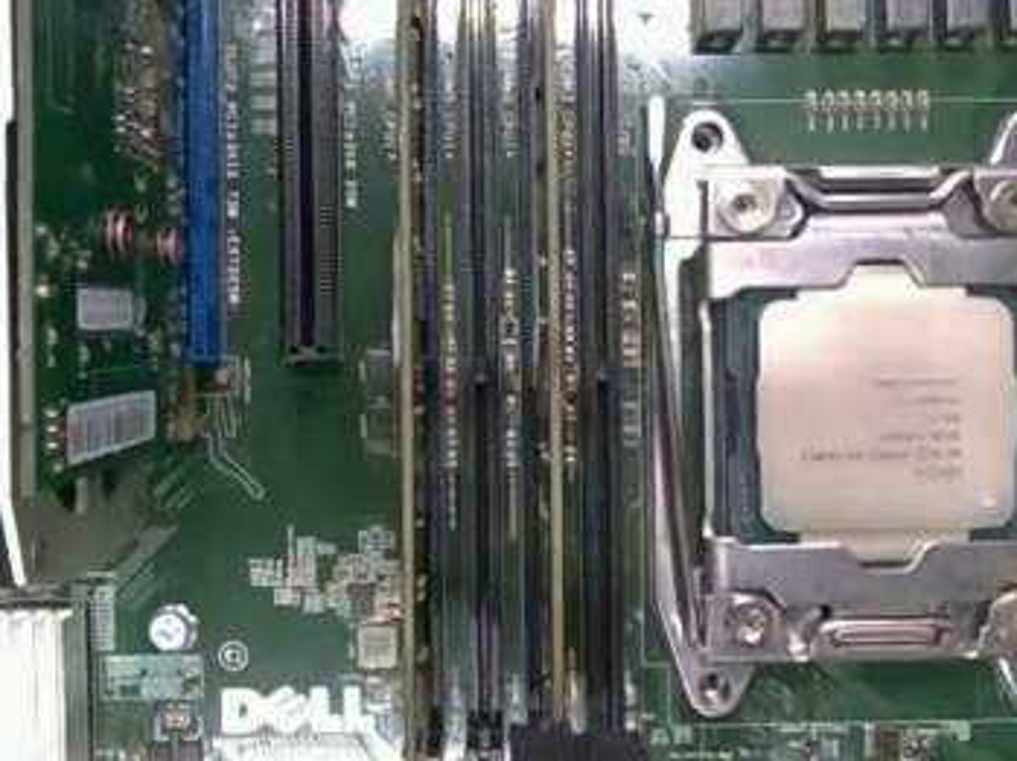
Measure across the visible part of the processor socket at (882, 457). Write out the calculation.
True span ≈ 8.2 cm
Opposite edges: (882, 170), (882, 657)
Span in pixels = 657 - 170 = 487 px
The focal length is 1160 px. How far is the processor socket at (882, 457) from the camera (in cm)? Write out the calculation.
Distance = focal length × true span / span in pixels = 1160 × 8.2 / 487 = 19.5 cm
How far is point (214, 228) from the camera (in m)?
0.195
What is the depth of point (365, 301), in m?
0.198
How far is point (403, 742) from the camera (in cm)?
19.8
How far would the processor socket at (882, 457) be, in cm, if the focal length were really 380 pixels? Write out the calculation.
Distance = focal length × true span / span in pixels = 380 × 8.2 / 487 = 6.4 cm
